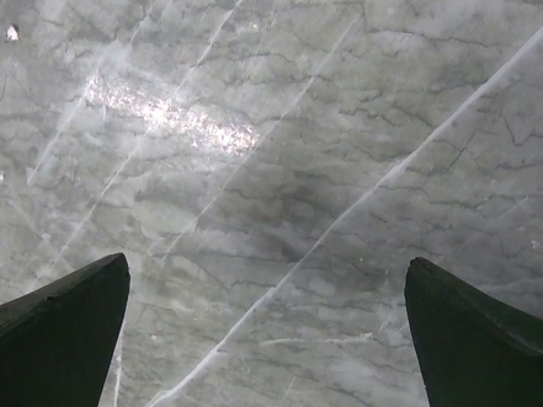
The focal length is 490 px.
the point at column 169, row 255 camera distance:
19.8cm
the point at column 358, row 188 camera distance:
16.5cm
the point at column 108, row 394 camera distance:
23.6cm
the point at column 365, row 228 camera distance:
16.9cm
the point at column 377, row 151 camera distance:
15.9cm
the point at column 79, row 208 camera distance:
20.3cm
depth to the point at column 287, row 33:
15.5cm
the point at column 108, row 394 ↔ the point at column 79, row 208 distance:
9.7cm
